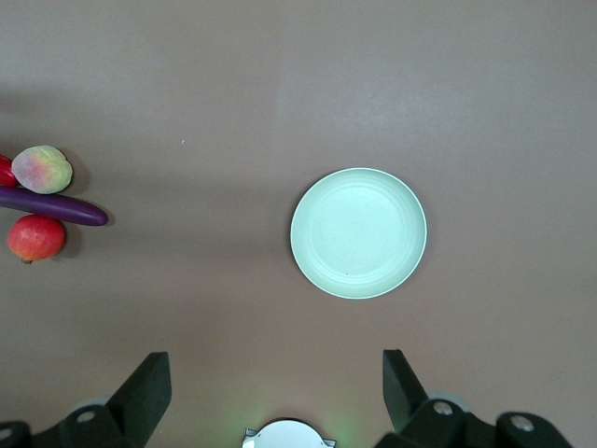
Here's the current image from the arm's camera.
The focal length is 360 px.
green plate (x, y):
<358, 233>
